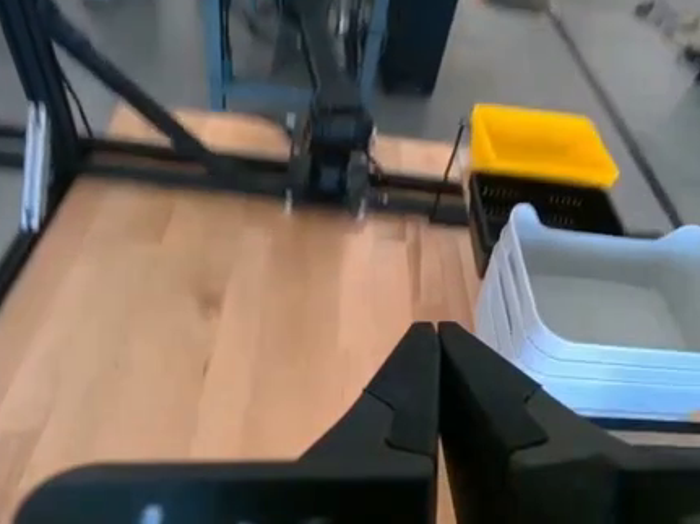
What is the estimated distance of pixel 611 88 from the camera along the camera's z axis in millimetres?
2837

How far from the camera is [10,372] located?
22.40 inches

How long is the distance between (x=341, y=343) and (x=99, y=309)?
28.5 cm

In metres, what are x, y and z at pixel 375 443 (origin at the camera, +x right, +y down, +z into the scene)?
(0.003, 0.021, 0.060)

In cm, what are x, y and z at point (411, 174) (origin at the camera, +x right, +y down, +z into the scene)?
(10.3, -14.5, 86.6)

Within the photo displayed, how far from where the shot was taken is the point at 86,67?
0.68 metres

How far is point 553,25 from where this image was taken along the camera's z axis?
3263 millimetres

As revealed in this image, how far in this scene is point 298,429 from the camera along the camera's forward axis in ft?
1.85

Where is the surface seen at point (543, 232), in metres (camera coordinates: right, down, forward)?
(0.173, -0.026, 0.459)

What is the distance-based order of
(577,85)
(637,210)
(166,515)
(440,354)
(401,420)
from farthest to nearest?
(577,85), (637,210), (440,354), (401,420), (166,515)

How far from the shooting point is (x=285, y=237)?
0.75 m

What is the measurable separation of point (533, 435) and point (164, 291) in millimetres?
654

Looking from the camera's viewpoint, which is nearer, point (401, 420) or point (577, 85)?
point (401, 420)

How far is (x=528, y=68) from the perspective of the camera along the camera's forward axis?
2853 millimetres

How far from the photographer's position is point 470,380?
0.267 ft

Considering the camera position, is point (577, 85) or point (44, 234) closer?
point (44, 234)

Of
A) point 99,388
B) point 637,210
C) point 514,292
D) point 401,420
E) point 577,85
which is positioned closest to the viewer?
point 401,420

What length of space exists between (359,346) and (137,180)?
0.42m

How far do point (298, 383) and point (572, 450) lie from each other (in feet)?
1.84

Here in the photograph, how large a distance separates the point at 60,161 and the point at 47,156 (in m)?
0.03

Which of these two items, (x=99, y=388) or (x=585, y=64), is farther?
(x=585, y=64)

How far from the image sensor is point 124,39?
96.27 inches

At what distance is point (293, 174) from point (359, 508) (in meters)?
0.79
